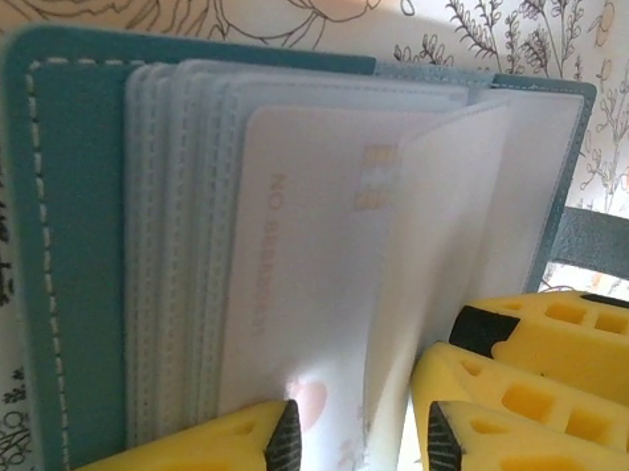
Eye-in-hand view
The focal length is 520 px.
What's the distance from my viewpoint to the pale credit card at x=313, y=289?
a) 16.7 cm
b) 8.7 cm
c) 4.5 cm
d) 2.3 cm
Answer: b)
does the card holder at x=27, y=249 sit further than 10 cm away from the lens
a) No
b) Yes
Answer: a)
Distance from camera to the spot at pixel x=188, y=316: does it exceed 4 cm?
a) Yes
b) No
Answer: a)
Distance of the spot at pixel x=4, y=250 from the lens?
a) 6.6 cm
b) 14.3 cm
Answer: a)
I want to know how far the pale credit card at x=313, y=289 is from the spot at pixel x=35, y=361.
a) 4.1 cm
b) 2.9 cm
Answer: a)
